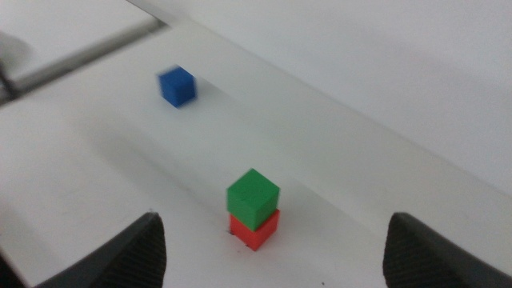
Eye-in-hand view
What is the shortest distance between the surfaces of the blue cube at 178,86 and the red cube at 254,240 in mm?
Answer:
Approx. 273mm.
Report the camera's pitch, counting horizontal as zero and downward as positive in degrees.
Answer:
Approx. 49°.
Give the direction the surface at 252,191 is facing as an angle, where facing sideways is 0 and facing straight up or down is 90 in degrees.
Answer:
Approx. 89°.
